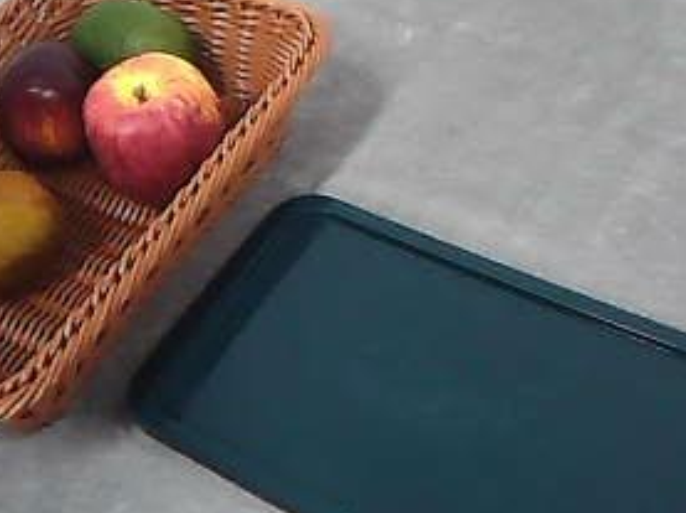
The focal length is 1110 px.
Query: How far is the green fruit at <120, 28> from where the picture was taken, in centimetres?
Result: Roughly 60.4 centimetres.
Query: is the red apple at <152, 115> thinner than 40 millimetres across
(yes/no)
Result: no
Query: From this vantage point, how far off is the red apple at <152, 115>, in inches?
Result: 21.6 inches from the camera.
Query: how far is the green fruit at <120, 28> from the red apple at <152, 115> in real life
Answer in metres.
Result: Approximately 0.084 metres.
